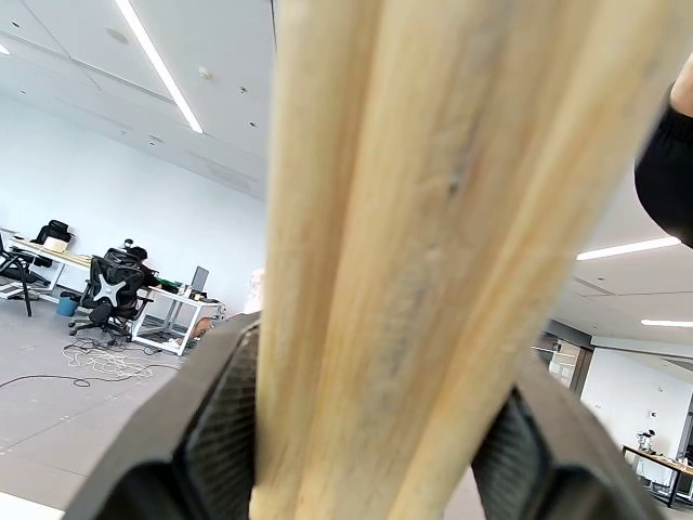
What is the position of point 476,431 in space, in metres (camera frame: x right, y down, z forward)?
(0.023, 0.028, 0.063)

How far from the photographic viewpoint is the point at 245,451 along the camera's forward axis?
0.215 feet

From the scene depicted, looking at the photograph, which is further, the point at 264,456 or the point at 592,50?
the point at 264,456

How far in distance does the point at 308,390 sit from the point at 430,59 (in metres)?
0.056

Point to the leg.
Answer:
(433, 272)

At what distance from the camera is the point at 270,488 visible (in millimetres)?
72

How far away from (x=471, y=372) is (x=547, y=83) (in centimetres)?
4.4

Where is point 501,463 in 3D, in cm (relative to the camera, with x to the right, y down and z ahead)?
(2.7, 3.3, 6.1)

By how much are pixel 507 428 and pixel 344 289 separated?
3.9 centimetres

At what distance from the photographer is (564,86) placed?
4.2 centimetres

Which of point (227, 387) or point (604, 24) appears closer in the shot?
point (604, 24)

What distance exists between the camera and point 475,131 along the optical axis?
0.043 m

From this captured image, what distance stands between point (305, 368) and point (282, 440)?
18mm

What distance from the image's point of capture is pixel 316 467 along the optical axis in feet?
0.227

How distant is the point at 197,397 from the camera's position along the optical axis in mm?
57

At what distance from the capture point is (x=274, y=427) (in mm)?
66

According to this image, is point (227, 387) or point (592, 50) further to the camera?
point (227, 387)

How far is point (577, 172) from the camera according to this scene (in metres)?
0.045
